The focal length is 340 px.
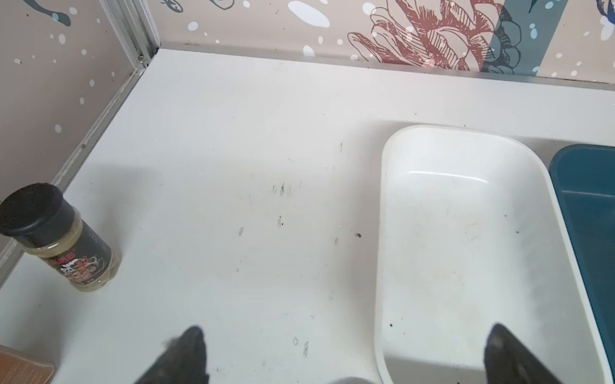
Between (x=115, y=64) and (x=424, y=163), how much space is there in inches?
19.03

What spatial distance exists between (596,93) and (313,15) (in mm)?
436

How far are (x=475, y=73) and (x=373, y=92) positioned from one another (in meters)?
0.194

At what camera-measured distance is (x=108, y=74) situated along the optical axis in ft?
1.759

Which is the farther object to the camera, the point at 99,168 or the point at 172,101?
the point at 172,101

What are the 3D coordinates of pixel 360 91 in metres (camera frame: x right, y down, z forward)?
(0.077, -0.135, 0.473)

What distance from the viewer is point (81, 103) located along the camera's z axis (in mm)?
497

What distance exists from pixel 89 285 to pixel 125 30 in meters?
0.375

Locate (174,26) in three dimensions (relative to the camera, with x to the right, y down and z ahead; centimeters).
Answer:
(-21.2, -25.1, 54.9)

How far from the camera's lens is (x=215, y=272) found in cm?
35.3

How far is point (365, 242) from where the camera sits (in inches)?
14.06

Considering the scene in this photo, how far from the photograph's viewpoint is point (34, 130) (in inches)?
17.27

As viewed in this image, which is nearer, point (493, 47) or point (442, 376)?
point (442, 376)

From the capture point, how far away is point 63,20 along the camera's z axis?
44.3cm

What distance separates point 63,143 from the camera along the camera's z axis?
479mm

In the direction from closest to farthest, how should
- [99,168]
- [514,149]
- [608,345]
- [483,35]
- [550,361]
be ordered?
[608,345] < [550,361] < [514,149] < [99,168] < [483,35]

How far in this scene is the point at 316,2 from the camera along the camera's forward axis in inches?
18.86

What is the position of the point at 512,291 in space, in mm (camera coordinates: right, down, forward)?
(194, 87, 319)

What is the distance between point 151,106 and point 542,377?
494 mm

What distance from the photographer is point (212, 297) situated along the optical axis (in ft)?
1.119

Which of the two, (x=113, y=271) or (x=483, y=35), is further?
(x=483, y=35)

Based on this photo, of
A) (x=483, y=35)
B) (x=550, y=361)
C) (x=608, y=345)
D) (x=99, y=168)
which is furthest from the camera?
(x=483, y=35)

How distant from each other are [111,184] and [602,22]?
67.4cm
